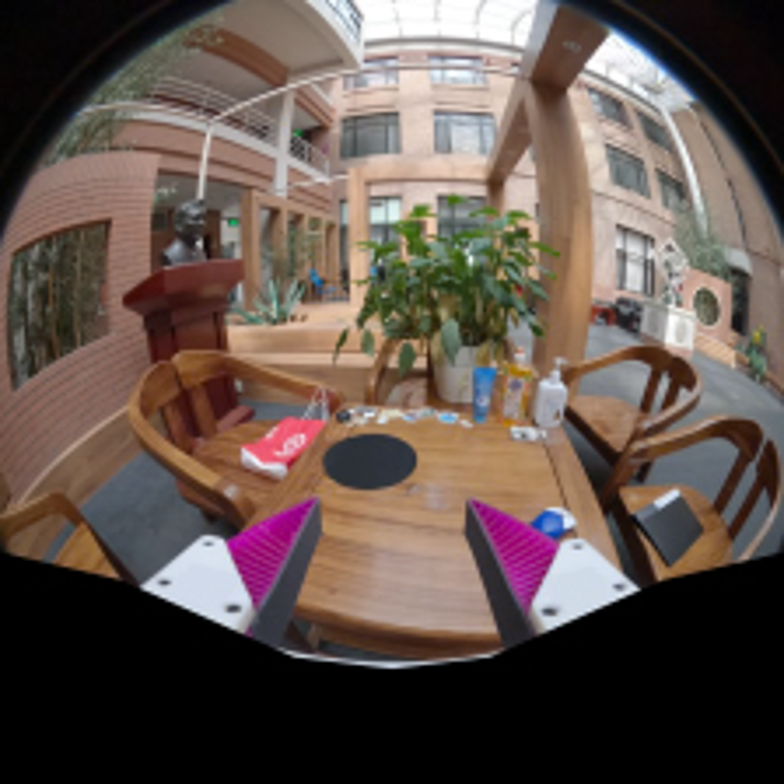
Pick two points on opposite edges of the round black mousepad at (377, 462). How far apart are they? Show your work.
Real size: about 20.8 cm
Edges: (323, 462), (414, 462)
Apparent size = 414 - 323 = 91 px
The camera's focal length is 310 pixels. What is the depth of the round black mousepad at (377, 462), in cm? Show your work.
Distance = focal length * real size / apparent size = 310 * 20.8 / 91 = 70.9 cm
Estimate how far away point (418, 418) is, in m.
0.89
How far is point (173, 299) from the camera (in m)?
1.16
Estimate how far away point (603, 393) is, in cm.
241.5
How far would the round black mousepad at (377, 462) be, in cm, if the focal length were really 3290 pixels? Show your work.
Distance = focal length * real size / apparent size = 3290 * 20.8 / 91 = 752.0 cm
